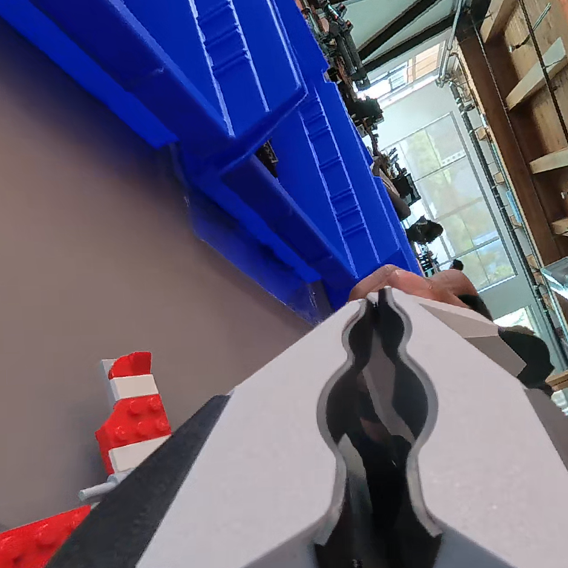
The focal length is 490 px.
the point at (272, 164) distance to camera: 54.4cm
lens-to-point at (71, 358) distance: 19.8cm
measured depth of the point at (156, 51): 28.0cm
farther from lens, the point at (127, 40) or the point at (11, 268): the point at (127, 40)
